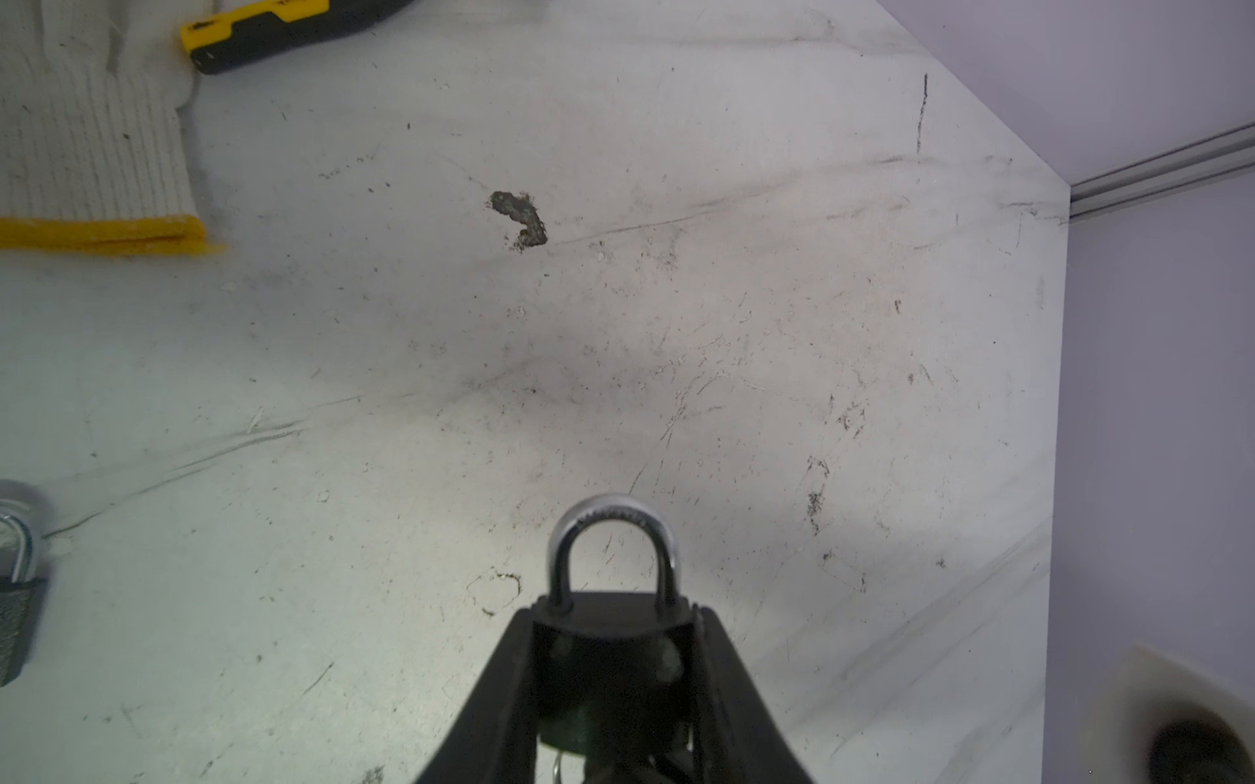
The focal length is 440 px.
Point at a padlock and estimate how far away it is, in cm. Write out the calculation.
Pixel: (612, 641)
Edges: (537, 634), (692, 628)
Apparent size = √((692 - 537)² + (634 - 628)²) = 155 px
Physical size ≈ 3.0 cm
Distance from the camera = focal length · physical size / apparent size = 440 · 3.0 / 155 = 8.5 cm
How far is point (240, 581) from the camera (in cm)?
16.7
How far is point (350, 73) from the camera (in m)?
0.191
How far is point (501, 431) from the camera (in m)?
0.212
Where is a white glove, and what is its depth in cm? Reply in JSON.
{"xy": [98, 77], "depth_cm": 14.7}
